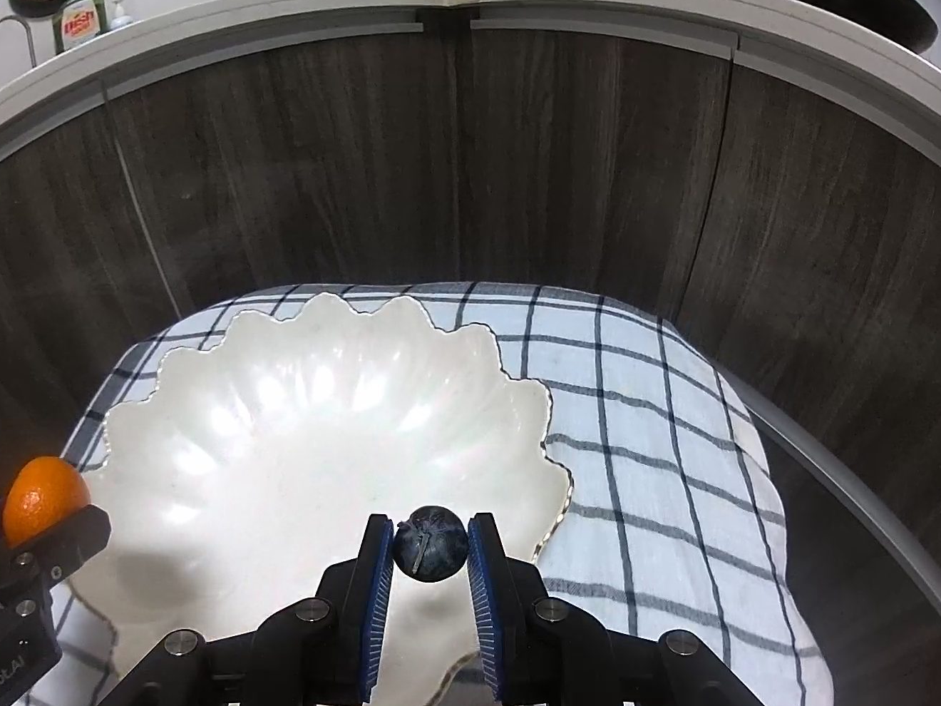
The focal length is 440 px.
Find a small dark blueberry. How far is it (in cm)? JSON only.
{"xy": [429, 545], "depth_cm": 11.3}
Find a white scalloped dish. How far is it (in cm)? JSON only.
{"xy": [251, 471], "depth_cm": 28.4}
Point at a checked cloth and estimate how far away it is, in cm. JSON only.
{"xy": [671, 533], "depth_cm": 23.5}
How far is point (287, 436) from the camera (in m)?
0.304
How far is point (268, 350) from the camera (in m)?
0.309
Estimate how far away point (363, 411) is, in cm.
30.9
